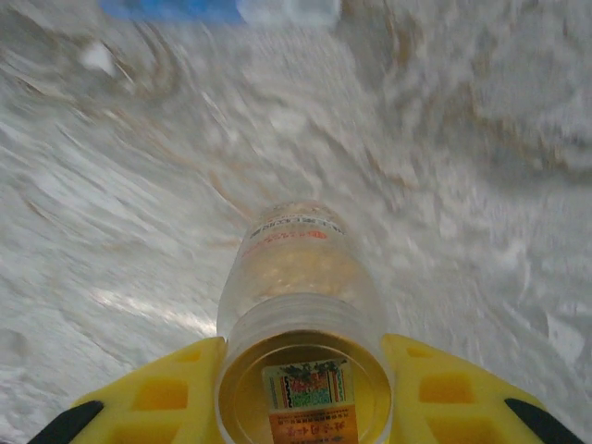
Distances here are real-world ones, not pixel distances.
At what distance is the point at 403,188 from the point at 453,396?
0.183 meters

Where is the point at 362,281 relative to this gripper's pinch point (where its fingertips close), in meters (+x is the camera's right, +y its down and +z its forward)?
(0.016, -0.020, 0.002)

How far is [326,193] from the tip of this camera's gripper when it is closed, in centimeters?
15.6

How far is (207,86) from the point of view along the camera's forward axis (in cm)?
23.5

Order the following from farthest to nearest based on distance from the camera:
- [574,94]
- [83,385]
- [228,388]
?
[83,385] → [574,94] → [228,388]

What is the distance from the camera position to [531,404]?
2.37 inches

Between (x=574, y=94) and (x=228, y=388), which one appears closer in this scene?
(x=228, y=388)

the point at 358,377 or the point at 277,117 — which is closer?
the point at 358,377

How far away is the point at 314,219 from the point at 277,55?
16.1 centimetres

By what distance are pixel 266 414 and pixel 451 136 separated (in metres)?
0.210

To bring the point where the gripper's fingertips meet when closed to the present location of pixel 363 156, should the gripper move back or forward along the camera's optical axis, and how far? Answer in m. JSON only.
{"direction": "forward", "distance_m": 0.141}

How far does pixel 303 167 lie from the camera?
23.7 cm

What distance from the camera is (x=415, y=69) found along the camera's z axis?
0.744 ft

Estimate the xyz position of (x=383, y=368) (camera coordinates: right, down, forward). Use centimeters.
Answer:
(1.7, 3.0, 7.3)

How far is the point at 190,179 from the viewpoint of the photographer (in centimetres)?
24.3

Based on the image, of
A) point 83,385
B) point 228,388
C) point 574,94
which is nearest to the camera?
point 228,388

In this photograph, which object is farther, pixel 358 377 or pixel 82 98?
pixel 82 98

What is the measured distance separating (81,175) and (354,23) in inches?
8.17

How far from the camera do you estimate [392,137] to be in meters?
0.232

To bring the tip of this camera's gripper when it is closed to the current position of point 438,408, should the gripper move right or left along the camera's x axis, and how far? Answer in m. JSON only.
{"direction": "right", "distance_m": 0.022}

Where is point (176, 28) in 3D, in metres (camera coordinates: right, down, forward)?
(-0.079, -0.126, 0.233)

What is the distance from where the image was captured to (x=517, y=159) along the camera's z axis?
229 mm

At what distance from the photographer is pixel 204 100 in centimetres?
23.6

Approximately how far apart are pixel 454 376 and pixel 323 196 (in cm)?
17.6

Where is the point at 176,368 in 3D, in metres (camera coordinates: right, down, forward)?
(-0.025, 0.031, 0.075)

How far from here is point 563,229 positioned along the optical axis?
0.232 metres
